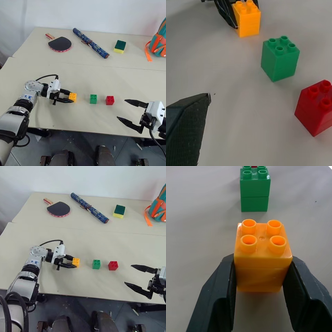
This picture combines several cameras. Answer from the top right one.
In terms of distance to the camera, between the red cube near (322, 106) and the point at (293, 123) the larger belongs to the point at (293, 123).
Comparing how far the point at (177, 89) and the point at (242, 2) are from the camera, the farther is the point at (242, 2).
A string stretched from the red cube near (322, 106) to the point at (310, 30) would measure 18.7cm.
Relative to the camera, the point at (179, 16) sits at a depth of 33.4cm.
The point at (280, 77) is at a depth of 24.2cm.
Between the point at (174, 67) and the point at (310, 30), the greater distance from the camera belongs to the point at (310, 30).
